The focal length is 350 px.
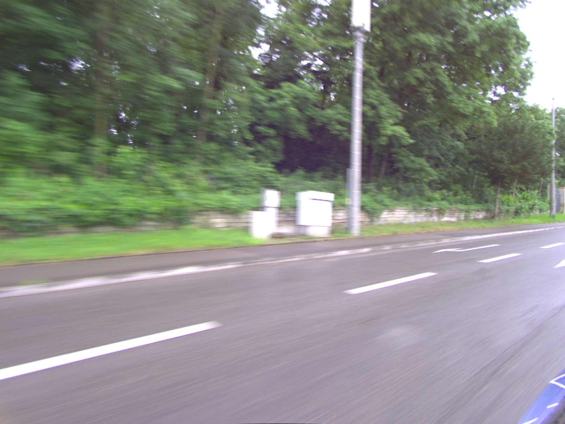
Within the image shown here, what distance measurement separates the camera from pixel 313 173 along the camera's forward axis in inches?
935

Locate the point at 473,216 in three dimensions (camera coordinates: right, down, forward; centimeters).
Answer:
(1475, 34, 2723)

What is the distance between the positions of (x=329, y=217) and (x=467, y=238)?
6666 millimetres

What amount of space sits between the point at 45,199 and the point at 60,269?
3188 mm

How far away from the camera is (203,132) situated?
16.4 m

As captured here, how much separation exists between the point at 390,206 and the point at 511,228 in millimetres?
8473

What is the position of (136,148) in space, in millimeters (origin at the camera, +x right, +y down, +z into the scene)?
(-6001, -2524, 14350)

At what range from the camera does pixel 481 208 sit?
27.8 m

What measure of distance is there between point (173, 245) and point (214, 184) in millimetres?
4985

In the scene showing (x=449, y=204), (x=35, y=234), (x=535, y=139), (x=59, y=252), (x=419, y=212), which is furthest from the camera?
(x=535, y=139)

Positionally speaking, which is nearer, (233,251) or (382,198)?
(233,251)

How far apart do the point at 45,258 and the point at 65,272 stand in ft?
5.37

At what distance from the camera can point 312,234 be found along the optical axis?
1486 cm

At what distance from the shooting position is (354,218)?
1593 cm

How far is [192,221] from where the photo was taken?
41.7 ft

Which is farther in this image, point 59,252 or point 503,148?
point 503,148

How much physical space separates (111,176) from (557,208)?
47372 millimetres

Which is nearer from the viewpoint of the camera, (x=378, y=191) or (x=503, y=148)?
(x=378, y=191)

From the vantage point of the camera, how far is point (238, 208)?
13.7m

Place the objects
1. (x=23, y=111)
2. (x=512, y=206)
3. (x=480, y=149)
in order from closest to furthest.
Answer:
(x=23, y=111)
(x=480, y=149)
(x=512, y=206)

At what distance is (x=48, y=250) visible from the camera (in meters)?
8.68

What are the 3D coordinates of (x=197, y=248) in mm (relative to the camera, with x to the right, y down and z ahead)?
(-2585, 1079, 10698)

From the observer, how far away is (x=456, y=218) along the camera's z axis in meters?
25.4
